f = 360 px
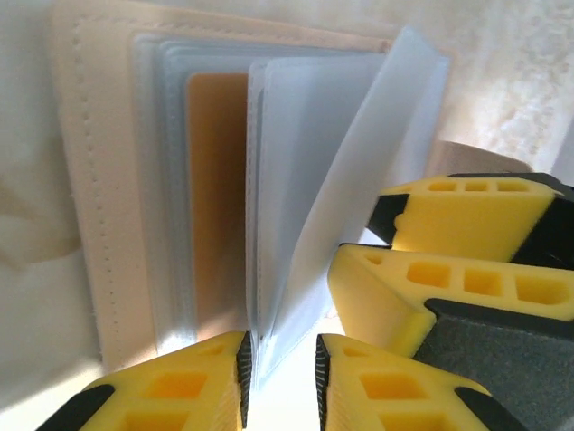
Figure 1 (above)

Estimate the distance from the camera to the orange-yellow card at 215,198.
9.4cm
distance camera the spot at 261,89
8.5cm
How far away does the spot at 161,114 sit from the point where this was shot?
7.9cm
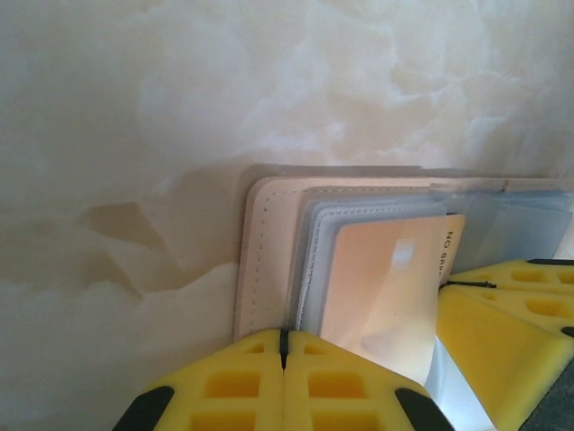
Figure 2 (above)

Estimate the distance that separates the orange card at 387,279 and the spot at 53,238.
8.0cm
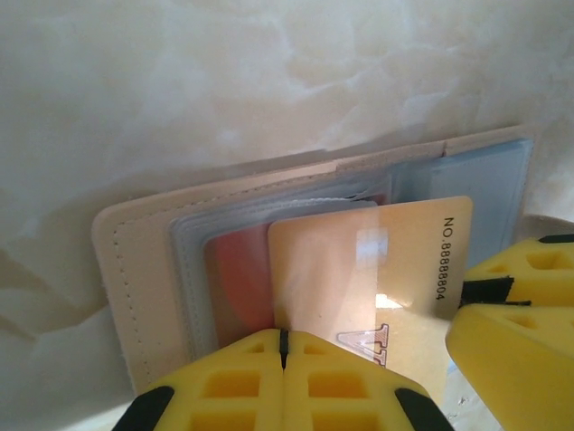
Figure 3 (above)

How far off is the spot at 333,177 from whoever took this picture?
9.7cm
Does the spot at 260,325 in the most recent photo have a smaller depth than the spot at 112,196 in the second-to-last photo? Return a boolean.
False
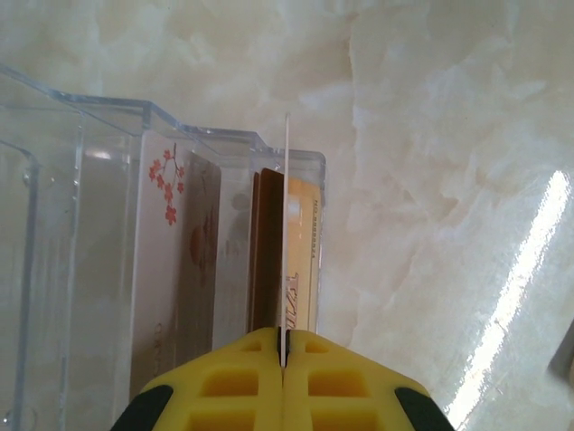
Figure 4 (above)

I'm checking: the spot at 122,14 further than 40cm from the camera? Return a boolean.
False
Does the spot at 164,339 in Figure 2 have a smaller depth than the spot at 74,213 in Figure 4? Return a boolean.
True
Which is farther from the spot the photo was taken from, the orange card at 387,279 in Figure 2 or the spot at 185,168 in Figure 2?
The orange card at 387,279 in Figure 2
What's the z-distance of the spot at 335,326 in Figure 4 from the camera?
15.9cm
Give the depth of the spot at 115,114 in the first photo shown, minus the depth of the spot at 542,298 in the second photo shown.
-3.0cm
